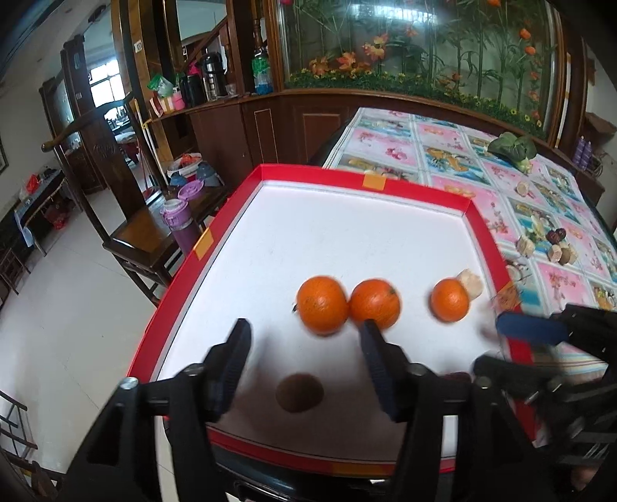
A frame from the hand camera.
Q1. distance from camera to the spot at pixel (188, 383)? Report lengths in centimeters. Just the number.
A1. 6.5

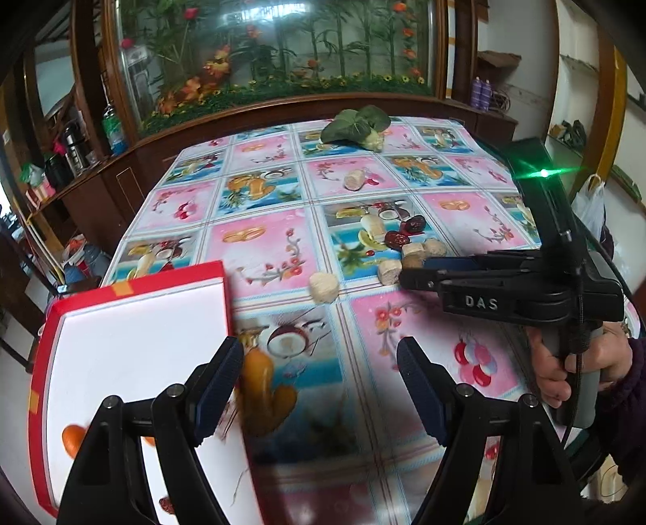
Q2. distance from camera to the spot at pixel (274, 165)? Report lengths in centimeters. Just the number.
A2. 41.9

